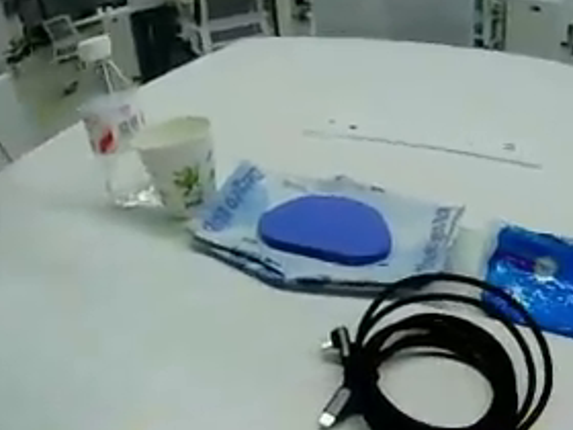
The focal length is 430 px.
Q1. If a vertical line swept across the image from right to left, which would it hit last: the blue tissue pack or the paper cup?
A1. The paper cup.

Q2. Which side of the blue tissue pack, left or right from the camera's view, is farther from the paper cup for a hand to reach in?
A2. Right.

